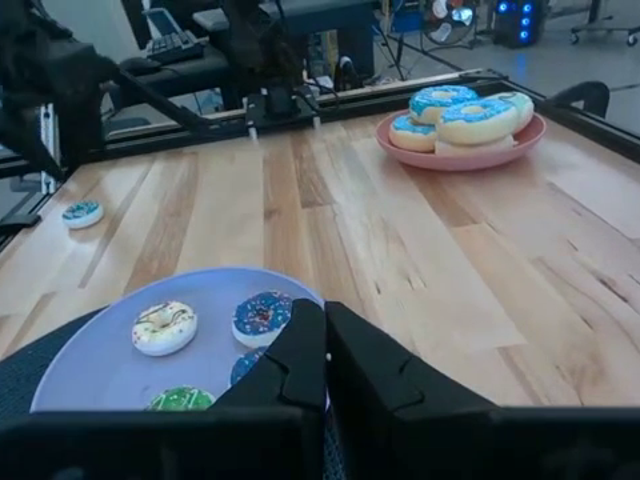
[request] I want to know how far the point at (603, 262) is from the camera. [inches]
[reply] The depth is 13.8 inches.
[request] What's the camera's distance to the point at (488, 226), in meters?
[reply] I'd estimate 0.412 meters.
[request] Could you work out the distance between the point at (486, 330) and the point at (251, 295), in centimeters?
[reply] About 17.1 centimeters apart.
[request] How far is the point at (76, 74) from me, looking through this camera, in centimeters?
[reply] Its depth is about 40.9 centimeters.
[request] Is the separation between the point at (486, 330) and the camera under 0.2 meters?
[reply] No
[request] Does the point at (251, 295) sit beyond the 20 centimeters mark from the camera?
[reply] Yes
